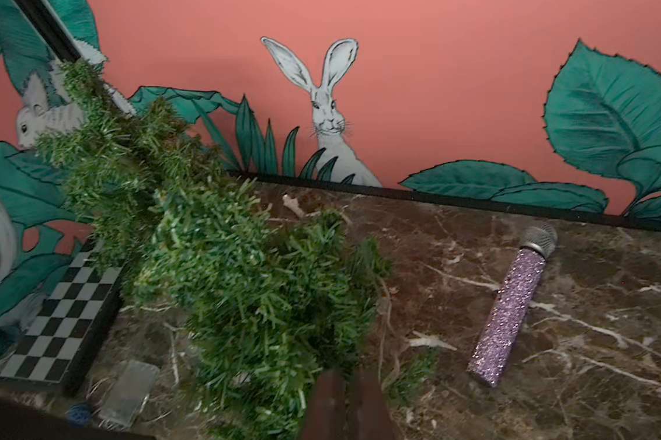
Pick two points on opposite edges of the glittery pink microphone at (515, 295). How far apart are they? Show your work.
Real span: about 22.6 cm
Opposite edges: (480, 379), (546, 224)
Apparent span = sqrt((546 - 480)^2 + (379 - 224)^2) = 168 px
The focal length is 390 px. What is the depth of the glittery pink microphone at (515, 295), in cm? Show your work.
Distance = focal length * real span / apparent span = 390 * 22.6 / 168 = 52.5 cm
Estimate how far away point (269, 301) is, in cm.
27.1
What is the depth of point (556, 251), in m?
0.591
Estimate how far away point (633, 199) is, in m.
0.605
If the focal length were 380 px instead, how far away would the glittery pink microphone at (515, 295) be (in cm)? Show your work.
Distance = focal length * real span / apparent span = 380 * 22.6 / 168 = 51.1 cm
